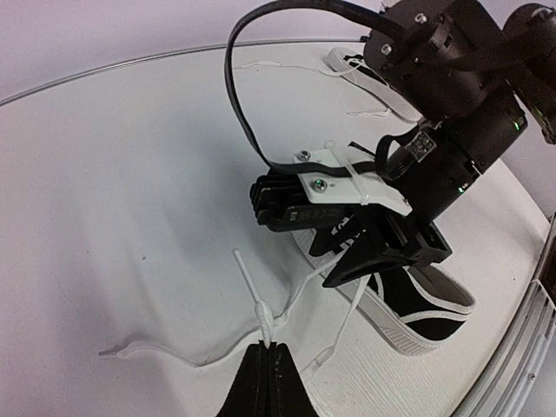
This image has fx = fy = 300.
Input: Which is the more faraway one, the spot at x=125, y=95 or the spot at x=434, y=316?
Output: the spot at x=125, y=95
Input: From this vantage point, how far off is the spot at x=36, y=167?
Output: 30.3 cm
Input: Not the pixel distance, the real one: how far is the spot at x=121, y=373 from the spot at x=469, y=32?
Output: 34.3 cm
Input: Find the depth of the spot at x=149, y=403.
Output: 20.1 cm
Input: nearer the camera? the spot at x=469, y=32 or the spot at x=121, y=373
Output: the spot at x=469, y=32
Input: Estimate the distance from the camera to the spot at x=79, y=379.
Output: 19.5 cm
